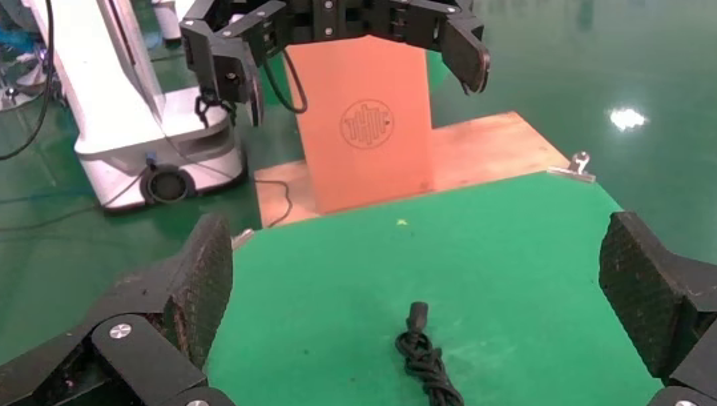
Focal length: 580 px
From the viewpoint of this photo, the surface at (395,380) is 24 in away.
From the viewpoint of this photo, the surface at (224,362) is 25 in away.
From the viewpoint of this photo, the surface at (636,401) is 22 in away.
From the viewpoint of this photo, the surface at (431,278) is 29 in away.
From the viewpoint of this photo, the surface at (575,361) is 24 in away.
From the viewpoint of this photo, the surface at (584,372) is 23 in away.
